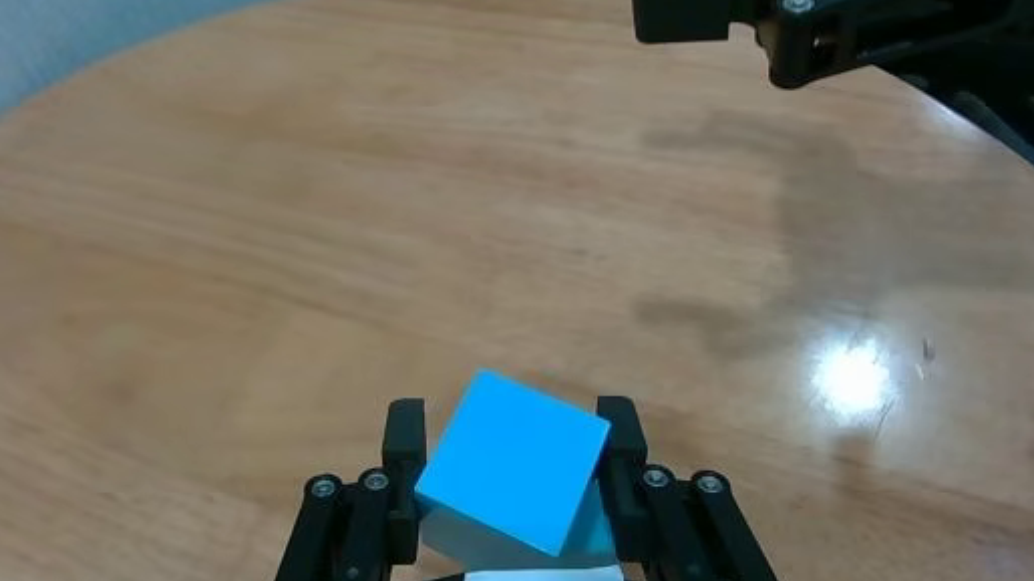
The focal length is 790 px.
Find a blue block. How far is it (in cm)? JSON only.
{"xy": [513, 463], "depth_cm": 14.7}
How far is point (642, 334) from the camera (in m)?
0.29
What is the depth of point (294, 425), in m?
0.28
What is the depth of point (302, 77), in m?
0.41
